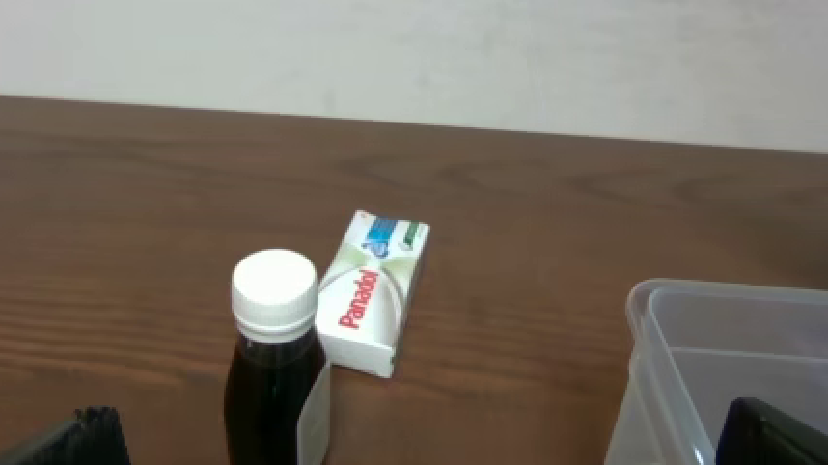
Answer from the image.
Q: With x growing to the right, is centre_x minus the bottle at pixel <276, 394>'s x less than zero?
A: no
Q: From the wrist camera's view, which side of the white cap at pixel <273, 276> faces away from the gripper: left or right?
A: left
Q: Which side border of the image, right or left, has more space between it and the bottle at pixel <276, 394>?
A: right
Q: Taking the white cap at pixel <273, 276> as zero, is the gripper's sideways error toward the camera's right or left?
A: right
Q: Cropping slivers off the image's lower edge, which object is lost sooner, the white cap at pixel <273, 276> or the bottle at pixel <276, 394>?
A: the bottle
